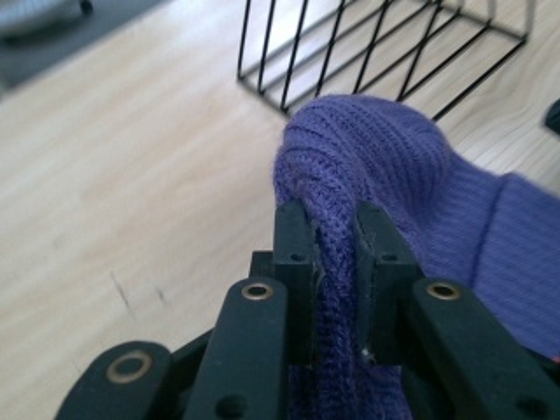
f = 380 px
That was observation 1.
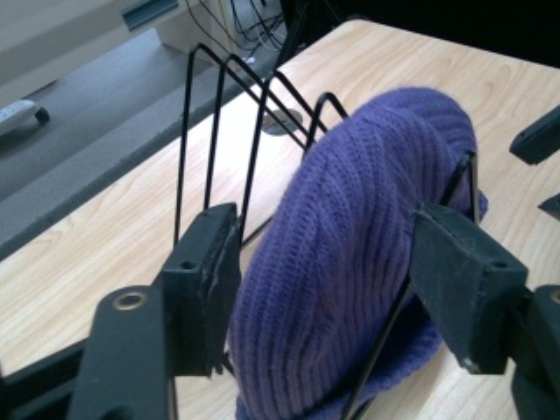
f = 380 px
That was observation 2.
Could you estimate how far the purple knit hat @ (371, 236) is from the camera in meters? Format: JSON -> {"value_m": 0.145}
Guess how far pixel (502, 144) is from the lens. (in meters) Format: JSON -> {"value_m": 0.366}
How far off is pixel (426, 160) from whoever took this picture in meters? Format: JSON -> {"value_m": 0.155}
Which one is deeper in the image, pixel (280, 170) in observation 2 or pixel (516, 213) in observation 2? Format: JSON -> {"value": "pixel (280, 170) in observation 2"}
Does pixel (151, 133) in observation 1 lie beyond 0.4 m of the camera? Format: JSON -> {"value": false}
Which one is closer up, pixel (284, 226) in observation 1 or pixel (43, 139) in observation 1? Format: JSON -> {"value": "pixel (284, 226) in observation 1"}
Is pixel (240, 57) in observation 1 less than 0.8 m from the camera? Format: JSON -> {"value": true}
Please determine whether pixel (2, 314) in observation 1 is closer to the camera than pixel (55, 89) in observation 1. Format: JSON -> {"value": true}
